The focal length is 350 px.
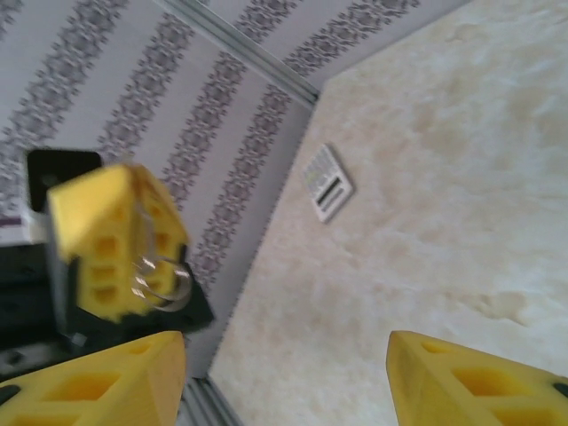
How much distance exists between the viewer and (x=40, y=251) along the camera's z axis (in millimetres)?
178

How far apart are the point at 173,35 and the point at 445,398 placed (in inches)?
33.11

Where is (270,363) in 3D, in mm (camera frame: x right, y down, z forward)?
(-22, 231, 548)

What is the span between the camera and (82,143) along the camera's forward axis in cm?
66.5

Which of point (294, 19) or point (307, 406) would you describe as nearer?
point (307, 406)

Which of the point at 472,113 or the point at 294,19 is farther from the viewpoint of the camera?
the point at 294,19

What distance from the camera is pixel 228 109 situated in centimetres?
80.6

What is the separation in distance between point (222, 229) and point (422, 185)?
0.488 meters

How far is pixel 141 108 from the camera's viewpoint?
2.348 ft

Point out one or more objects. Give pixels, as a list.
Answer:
- wire ring [164, 284]

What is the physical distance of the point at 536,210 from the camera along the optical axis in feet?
1.020

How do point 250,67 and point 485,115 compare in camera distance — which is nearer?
point 485,115

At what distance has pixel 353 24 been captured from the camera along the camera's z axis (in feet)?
2.096

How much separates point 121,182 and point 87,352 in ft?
0.257

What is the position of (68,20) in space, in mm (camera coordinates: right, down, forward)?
(-405, -368, 649)

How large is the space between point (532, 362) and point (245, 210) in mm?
642

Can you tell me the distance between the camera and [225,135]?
2.640 feet

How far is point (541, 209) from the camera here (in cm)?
30.7
